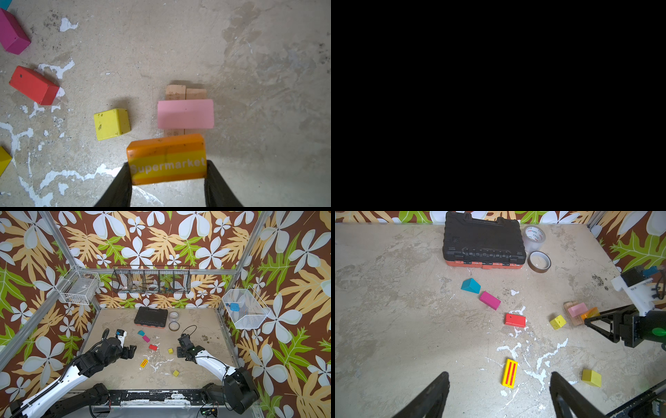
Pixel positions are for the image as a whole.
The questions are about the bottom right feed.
What's the straight-line gap from fingertip to the striped yellow brick seen at (x=509, y=373)? Measure in centimeters.
Approximately 21.3 centimetres
